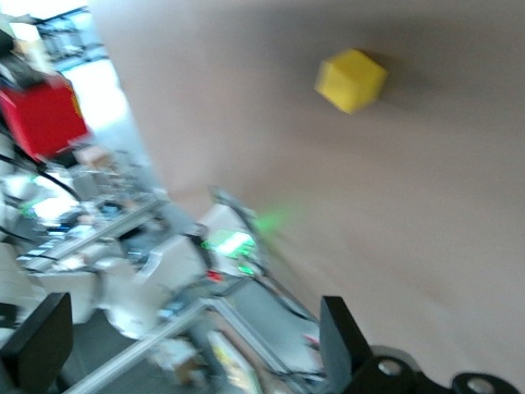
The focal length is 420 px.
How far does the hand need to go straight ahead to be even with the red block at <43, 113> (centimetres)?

about 19.2 cm

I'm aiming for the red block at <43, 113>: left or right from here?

left

